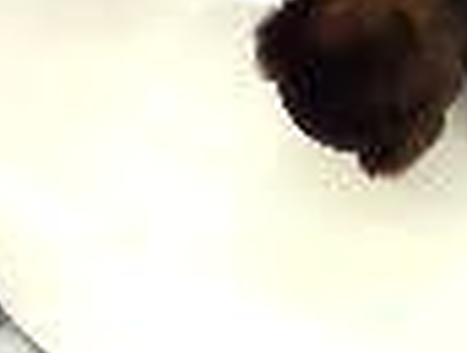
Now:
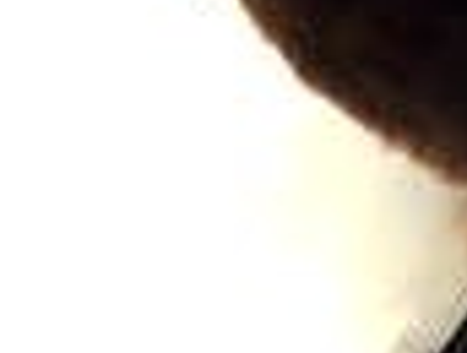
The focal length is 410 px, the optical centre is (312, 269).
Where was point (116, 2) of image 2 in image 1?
[149, 69]
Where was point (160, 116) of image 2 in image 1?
[179, 139]
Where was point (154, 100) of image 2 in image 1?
[176, 130]
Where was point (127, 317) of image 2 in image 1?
[158, 261]
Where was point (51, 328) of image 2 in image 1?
[105, 272]
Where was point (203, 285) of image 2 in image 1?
[206, 238]
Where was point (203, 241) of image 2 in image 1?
[206, 211]
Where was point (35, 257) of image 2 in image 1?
[96, 225]
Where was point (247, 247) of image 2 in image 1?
[231, 214]
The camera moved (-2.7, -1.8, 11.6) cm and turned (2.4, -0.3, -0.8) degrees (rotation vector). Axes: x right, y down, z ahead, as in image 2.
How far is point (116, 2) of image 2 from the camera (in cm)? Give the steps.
Same point in image 1: (149, 69)
Lens distortion: too large to triangulate
Depth ≈ 13.6 cm
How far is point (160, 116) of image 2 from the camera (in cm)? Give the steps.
Same point in image 1: (179, 139)
Lens distortion: too large to triangulate
Depth ≈ 14.9 cm
